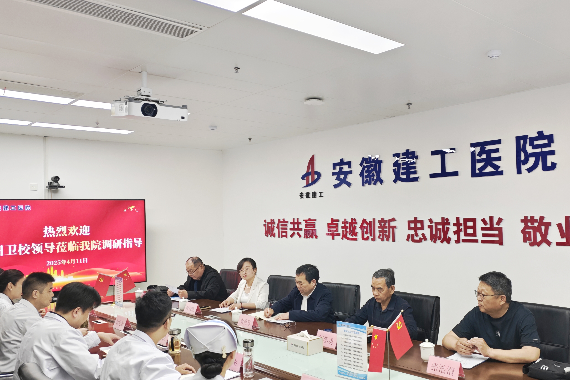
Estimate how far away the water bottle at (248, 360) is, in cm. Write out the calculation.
Endpoints: (248, 338), (248, 378)
Physical size ≈ 23.8 cm
Size in the image = 378 - 338 = 40 px
Focal length ≈ 490 px
Depth = focal length * physical size / size in the image = 490 * 23.8 / 40 = 291.6 cm
